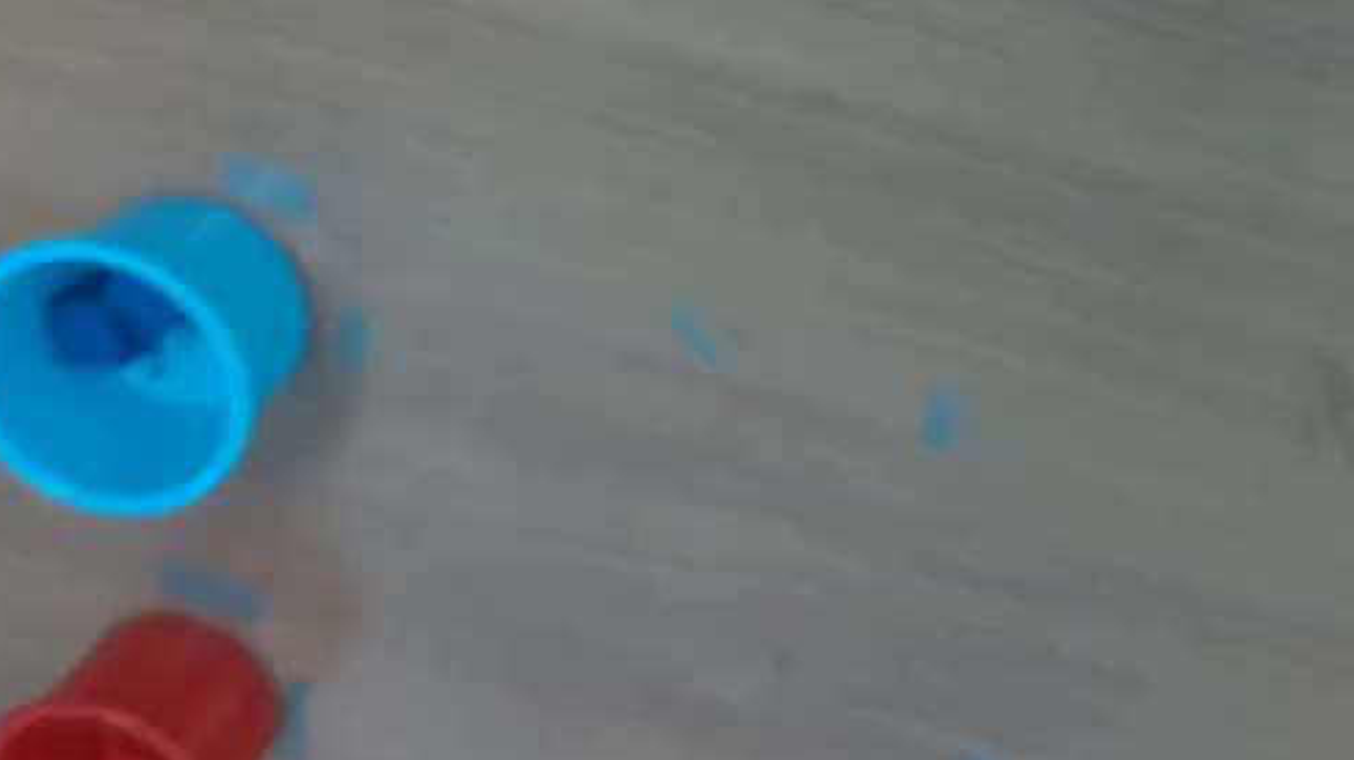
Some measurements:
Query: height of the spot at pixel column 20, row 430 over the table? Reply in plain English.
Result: Its height is 2.4 in.
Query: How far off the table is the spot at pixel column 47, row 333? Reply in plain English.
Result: Its height is 1.0 in.
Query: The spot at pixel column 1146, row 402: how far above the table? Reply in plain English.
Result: Its height is 0.0 in.
